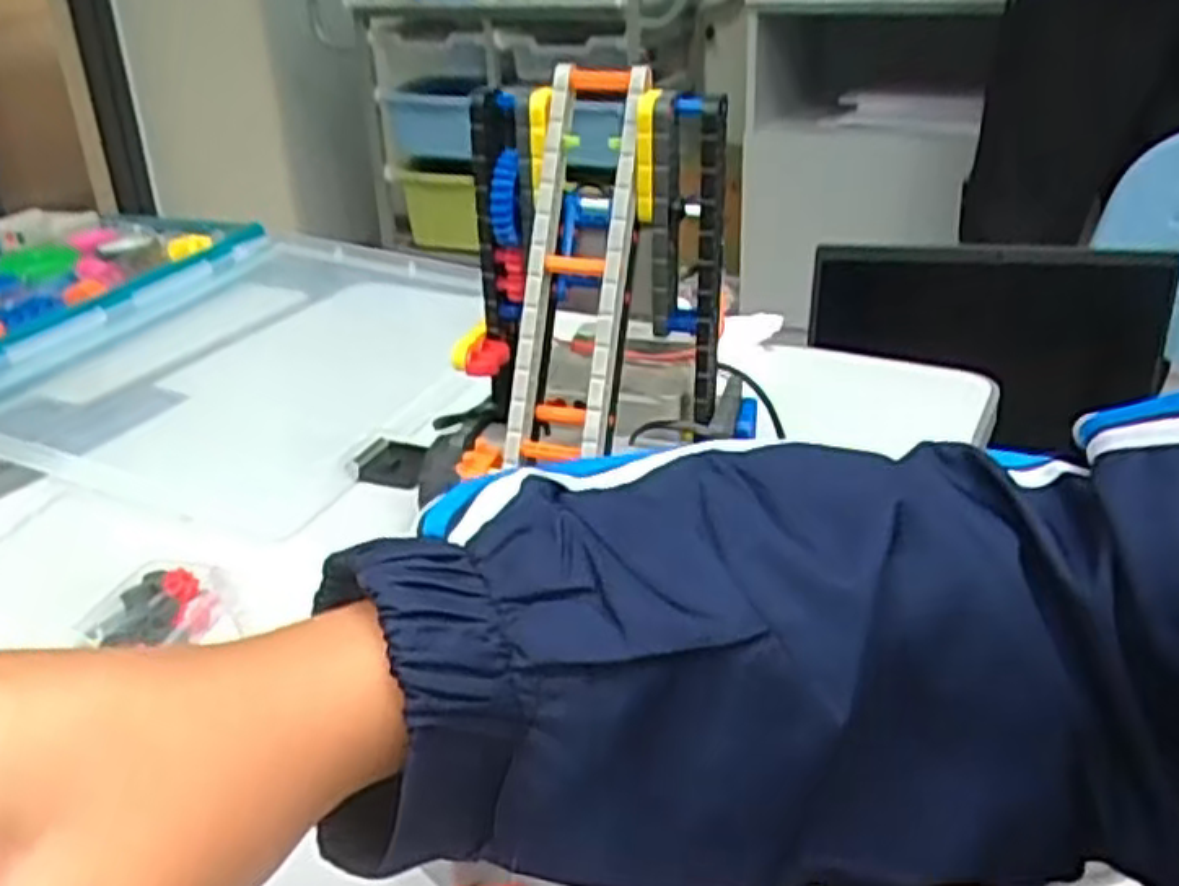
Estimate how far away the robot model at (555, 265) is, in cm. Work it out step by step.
Edge pixels: (588, 67), (580, 457)
Real span ≈ 16.7 cm
Span in the image = √((588 - 580)² + (457 - 67)²) = 390 px
Focal length ≈ 1050 px
Distance from the camera = focal length · real span / span in the image = 1050 · 16.7 / 390 = 45.0 cm
